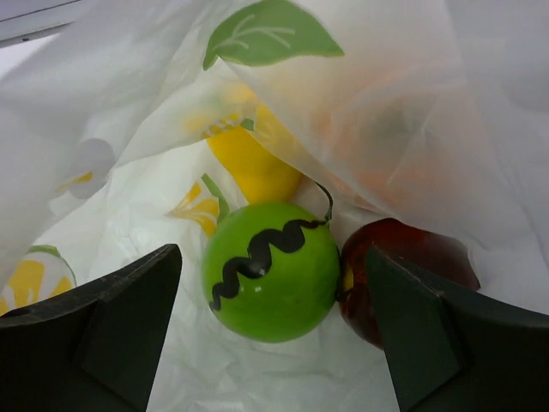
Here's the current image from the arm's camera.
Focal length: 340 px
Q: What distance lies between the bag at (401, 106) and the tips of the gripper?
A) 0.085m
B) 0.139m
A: B
